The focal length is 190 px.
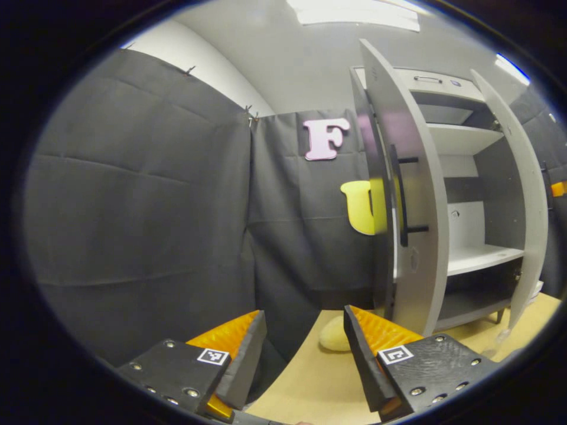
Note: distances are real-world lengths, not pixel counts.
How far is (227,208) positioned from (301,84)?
8.598 feet

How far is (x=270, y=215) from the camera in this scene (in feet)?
3.41

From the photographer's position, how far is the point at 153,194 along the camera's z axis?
578 millimetres

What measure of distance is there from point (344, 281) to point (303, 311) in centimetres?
31.1

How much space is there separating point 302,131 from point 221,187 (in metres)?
0.66

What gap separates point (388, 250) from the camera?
382mm

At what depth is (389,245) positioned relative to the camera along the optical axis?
1.247 ft

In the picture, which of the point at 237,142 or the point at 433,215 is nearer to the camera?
the point at 433,215

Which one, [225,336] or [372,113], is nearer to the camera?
[225,336]

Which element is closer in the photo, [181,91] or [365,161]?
[181,91]

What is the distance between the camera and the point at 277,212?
3.395 ft

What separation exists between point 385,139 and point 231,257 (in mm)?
850

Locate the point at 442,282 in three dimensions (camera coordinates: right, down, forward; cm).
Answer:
(18.2, 9.3, 14.6)

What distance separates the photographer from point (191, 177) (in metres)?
0.76

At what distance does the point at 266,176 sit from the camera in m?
1.10

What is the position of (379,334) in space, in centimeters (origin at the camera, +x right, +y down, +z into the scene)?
(5.8, 8.8, 8.4)

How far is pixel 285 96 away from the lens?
101.75 inches

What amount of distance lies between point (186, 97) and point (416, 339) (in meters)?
1.15

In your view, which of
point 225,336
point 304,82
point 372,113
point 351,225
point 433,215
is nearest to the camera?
point 225,336

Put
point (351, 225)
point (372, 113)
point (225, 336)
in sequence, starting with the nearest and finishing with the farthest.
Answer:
point (225, 336)
point (372, 113)
point (351, 225)

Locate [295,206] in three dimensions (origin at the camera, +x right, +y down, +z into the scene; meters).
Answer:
(0.065, -0.038, 1.019)

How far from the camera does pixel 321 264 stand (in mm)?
941

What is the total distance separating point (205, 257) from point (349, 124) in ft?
3.93
